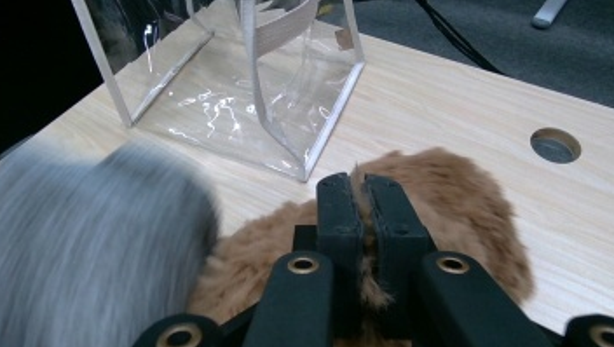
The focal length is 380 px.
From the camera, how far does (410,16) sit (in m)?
1.618

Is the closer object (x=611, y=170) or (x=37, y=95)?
(x=611, y=170)

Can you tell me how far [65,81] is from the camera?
799 millimetres

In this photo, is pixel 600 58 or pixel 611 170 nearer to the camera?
pixel 611 170

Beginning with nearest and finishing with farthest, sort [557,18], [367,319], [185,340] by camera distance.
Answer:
[185,340]
[367,319]
[557,18]

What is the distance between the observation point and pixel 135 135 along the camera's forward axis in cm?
46.7

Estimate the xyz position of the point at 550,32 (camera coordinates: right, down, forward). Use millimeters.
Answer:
(968, -562, 1466)

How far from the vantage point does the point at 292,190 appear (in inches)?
15.51

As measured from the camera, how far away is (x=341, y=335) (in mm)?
83

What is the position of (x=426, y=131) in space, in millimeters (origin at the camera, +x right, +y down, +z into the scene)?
(134, -47, 419)

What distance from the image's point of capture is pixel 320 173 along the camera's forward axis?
402mm

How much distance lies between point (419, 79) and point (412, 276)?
1.429ft

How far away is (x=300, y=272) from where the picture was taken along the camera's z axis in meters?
0.069

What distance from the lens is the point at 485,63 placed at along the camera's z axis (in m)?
1.398

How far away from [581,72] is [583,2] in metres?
0.466

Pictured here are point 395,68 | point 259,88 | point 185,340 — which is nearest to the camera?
point 185,340

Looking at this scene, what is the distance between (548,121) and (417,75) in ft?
0.519

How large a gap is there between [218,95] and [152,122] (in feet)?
0.290

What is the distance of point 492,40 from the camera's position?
1.470 meters

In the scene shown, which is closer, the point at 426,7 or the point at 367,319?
the point at 367,319

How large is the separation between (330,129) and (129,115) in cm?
24.7

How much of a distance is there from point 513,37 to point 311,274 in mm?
1717

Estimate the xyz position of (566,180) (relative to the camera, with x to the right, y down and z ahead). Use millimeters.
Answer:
(257, 7, 363)
